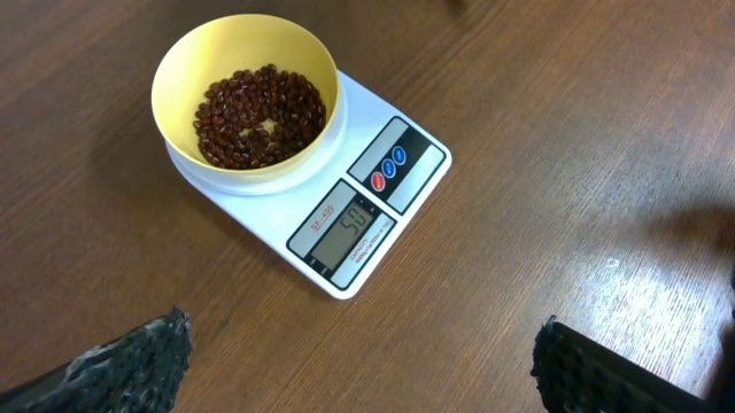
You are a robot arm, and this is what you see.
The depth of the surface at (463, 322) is 28cm.
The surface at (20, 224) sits 29cm from the camera.
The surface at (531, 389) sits 27cm from the camera.
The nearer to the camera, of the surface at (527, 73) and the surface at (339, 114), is the surface at (339, 114).
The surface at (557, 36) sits 38cm from the camera.
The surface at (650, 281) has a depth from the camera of 30cm.
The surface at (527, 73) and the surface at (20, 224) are 46cm apart.
